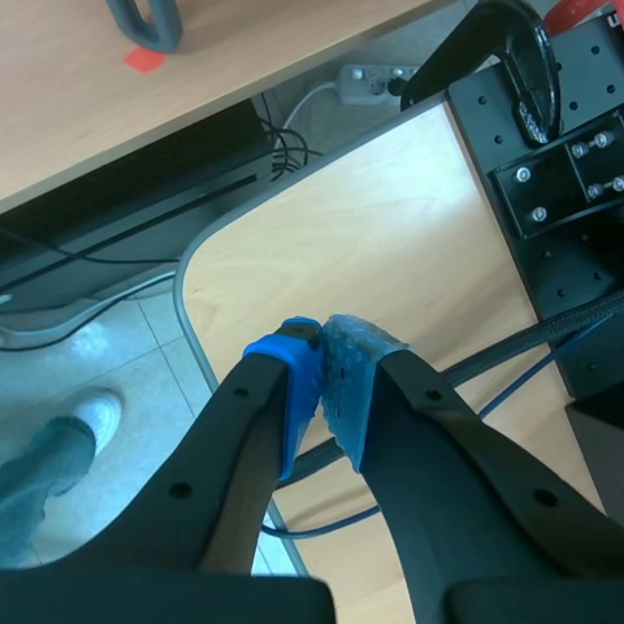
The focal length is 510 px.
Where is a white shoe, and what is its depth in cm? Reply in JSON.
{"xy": [99, 410], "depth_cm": 104.9}
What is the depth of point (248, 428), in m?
0.082
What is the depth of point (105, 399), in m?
1.066
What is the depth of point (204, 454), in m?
0.075
